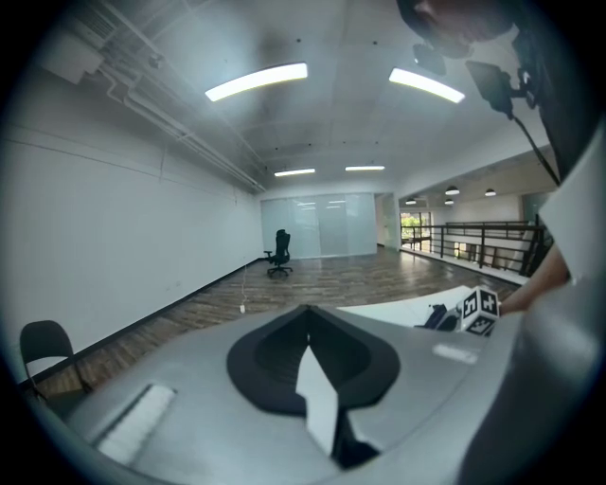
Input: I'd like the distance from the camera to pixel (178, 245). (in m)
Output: about 1.86 m
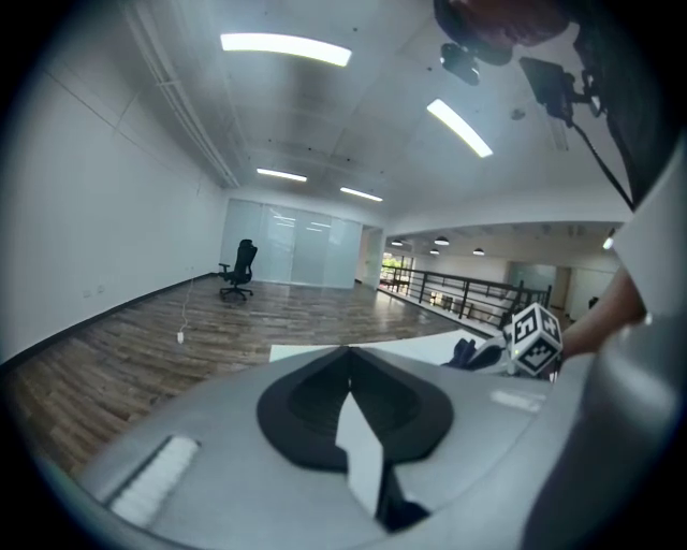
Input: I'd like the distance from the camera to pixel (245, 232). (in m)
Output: about 3.76 m
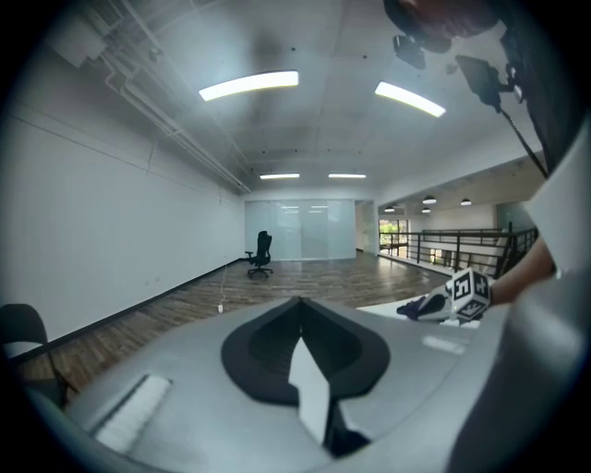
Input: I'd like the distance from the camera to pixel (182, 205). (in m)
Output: about 2.17 m
